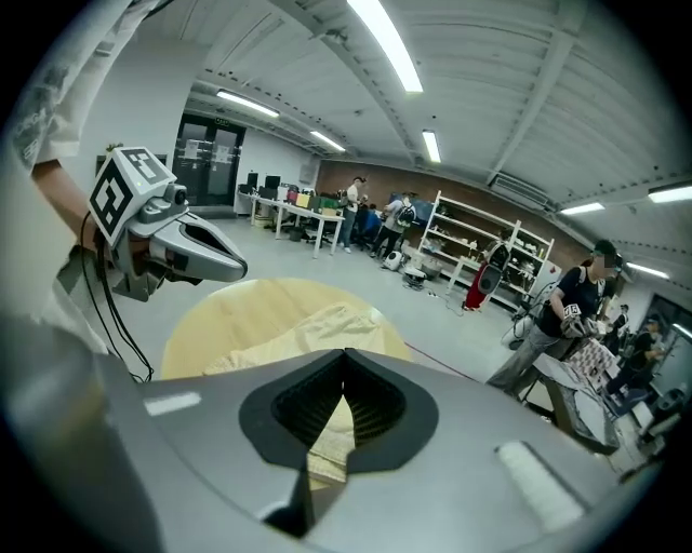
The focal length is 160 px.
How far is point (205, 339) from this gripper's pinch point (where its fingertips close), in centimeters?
35.6

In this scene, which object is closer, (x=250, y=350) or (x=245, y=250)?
(x=250, y=350)

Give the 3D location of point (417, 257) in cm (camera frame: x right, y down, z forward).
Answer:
(172.4, -28.4, 379.0)

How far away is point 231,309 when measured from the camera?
0.382 m

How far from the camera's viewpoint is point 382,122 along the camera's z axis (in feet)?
8.552

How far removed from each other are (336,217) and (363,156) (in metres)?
3.641

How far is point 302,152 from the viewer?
490.0 centimetres

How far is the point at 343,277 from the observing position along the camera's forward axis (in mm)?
2506

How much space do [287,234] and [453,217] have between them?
405.9 cm

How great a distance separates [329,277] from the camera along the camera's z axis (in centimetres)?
239.4

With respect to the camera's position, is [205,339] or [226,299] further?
[226,299]

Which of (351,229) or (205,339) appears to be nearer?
(205,339)

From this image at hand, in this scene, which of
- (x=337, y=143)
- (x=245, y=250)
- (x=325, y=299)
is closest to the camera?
(x=325, y=299)

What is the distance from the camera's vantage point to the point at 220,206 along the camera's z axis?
372.2cm

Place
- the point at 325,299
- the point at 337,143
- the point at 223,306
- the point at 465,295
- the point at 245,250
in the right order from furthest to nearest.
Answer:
the point at 337,143
the point at 465,295
the point at 245,250
the point at 325,299
the point at 223,306

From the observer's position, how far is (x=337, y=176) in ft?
17.848

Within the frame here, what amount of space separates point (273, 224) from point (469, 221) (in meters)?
5.044

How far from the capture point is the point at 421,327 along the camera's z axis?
70.46 inches

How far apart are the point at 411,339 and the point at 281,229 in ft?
12.014

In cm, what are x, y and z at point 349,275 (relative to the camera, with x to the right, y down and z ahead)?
(4.5, 10.7, 261.0)

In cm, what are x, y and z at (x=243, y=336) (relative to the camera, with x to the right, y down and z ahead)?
(-23.3, 15.3, 31.9)

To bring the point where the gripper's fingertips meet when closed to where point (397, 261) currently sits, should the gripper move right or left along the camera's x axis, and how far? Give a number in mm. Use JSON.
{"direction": "right", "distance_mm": 1026}

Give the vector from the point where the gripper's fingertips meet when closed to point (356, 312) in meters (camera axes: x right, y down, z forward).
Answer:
(0.037, 0.088, 0.413)

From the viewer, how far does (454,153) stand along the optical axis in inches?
108.86

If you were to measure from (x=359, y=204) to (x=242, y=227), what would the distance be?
2.855m

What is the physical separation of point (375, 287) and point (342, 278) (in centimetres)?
53.0

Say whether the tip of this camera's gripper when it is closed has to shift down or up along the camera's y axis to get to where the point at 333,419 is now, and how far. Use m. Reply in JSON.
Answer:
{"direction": "down", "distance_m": 0.197}
